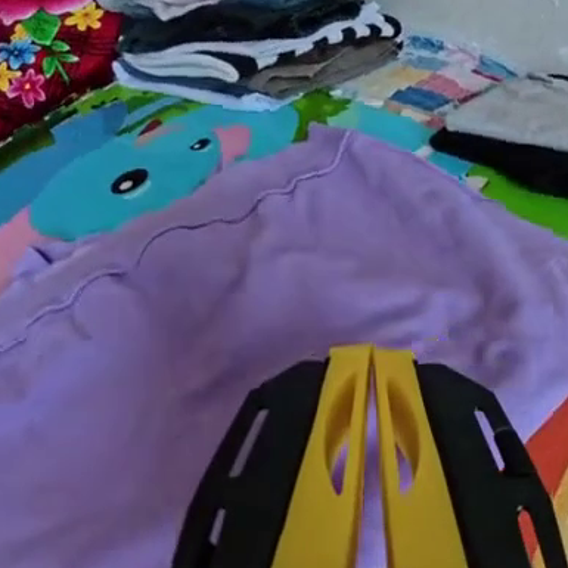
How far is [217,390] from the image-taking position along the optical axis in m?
0.247

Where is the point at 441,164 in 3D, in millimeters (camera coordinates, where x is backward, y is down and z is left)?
(-416, -132, -162)

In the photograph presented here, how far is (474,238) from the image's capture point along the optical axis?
0.906 ft

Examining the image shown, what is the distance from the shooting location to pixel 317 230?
1.098ft

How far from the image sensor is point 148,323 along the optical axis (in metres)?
0.289

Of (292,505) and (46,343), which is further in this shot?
(46,343)

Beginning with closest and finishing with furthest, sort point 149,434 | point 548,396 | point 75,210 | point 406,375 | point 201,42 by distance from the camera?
point 406,375
point 548,396
point 149,434
point 75,210
point 201,42

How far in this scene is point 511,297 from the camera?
0.234 m

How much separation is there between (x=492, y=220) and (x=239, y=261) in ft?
0.630

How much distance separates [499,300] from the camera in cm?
23.7

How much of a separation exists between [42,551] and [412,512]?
238mm

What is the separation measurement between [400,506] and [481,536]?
16 mm

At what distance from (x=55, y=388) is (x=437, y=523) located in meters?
0.279

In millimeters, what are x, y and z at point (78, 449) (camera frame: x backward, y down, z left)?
(-234, 96, 132)

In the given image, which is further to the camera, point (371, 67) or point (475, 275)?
point (371, 67)

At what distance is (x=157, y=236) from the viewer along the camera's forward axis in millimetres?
345

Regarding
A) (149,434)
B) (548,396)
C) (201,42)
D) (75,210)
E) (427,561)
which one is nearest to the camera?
(427,561)

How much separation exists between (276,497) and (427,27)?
2.719ft

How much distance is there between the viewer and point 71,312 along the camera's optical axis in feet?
1.007

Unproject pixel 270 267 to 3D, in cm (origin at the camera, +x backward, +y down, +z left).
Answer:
(-30.0, -1.2, 1.0)

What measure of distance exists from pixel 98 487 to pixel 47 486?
0.038m

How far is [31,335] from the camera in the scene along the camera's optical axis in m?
0.301
